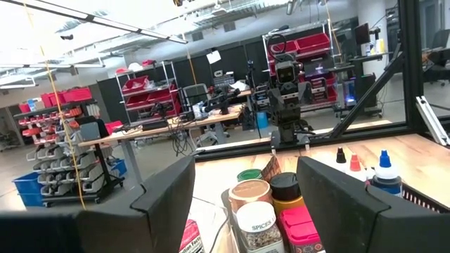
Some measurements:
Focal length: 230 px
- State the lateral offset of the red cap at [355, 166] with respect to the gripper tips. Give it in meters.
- right by 0.178 m
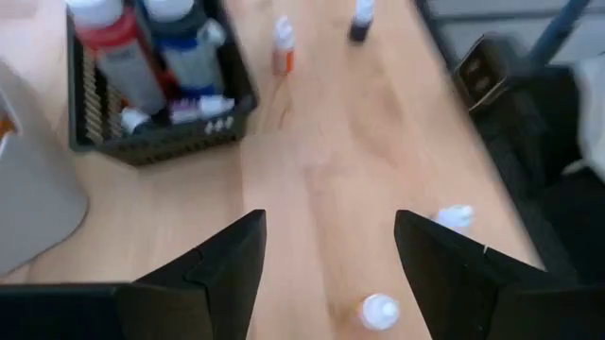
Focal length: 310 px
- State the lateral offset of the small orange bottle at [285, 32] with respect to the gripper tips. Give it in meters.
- left by 0.027 m
